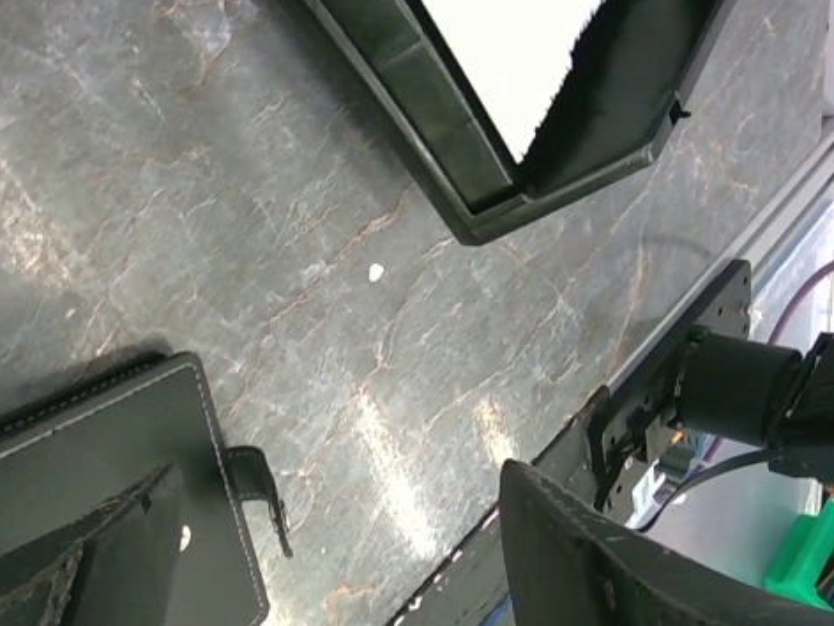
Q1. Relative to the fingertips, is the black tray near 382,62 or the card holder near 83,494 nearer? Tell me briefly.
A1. Closest is the card holder.

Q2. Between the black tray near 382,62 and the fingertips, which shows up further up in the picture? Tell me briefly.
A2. In the picture, the black tray near 382,62 appears further up.

